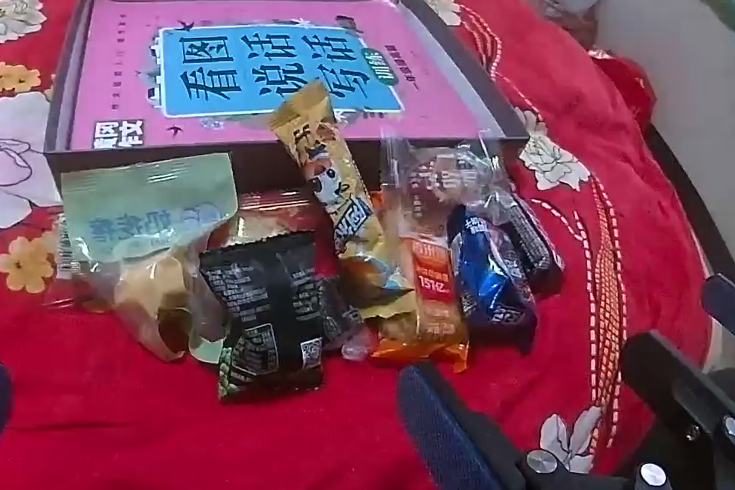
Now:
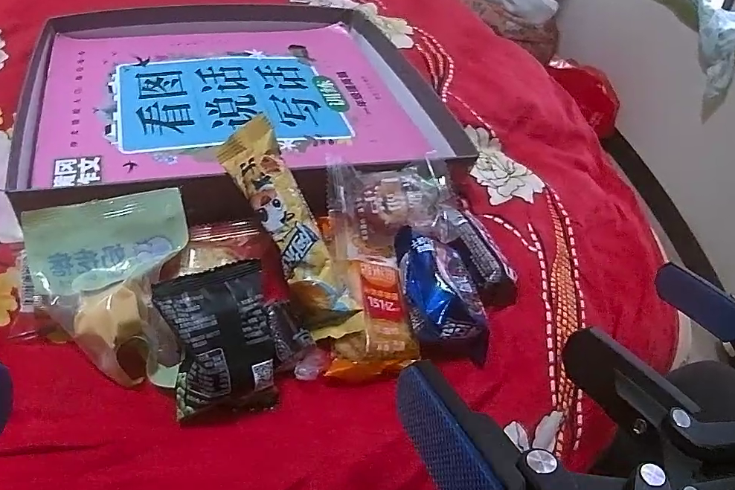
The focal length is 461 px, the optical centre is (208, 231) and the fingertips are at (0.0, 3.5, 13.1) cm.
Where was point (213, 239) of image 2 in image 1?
[263, 208]
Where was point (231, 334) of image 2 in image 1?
[281, 309]
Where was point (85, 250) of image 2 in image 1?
[128, 215]
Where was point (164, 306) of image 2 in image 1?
[213, 277]
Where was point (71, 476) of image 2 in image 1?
[101, 455]
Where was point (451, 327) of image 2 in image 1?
[501, 312]
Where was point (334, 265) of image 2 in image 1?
[386, 242]
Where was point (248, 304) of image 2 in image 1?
[299, 278]
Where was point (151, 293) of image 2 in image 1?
[198, 262]
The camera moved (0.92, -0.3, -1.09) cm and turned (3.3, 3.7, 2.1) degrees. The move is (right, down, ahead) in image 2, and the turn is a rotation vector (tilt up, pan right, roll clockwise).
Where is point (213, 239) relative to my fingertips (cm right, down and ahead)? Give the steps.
Same point in image 1: (263, 208)
Lens distortion: small
Without the rotation = (263, 208) rotated by (-3.3, -3.7, -2.1) degrees = (233, 233)
Disparity in x = 233 - 213 = 20 px
Pixels from centre = 233 - 208 = 25 px
Depth = (focal length * move right - pixels from centre * move ahead) / disparity = (461 * 0.92 - 25 * (-1.09)) / 20 = (424.12 - (-27.25)) / 20 = 451.37 / 20 = 22.6 cm
Right of the camera = (x - centre x) * depth / focal length = (213 - 208) * 22.6 / 461 = 0.2 cm
Down from the camera = (y - centre y) * depth / focal length = (239 - 231) * 22.6 / 461 = 0.4 cm
Offset = (right, down, depth) - fingertips = (0.2, 0.4, 22.6) - (0.0, 3.5, 13.1) = (0.2, -3.1, 9.5) cm
Between the fingers? no
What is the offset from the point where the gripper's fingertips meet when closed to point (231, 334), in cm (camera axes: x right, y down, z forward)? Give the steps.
Same point in image 1: (281, 309)
Lens distortion: small
Without the rotation = (281, 309) rotated by (-3.3, -3.7, -2.1) degrees = (255, 334)
Disparity in x = 255 - 231 = 24 px
Pixels from centre = 255 - 208 = 47 px
Depth = (focal length * move right - pixels from centre * move ahead) / disparity = (461 * 0.92 - 47 * (-1.09)) / 24 = (424.12 - (-51.23)) / 24 = 475.35 / 24 = 19.8 cm
Right of the camera = (x - centre x) * depth / focal length = (231 - 208) * 19.8 / 461 = 1.0 cm
Down from the camera = (y - centre y) * depth / focal length = (334 - 231) * 19.8 / 461 = 4.4 cm
Offset = (right, down, depth) - fingertips = (1.0, 4.4, 19.8) - (0.0, 3.5, 13.1) = (1.0, 0.9, 6.7) cm
Between the fingers? no
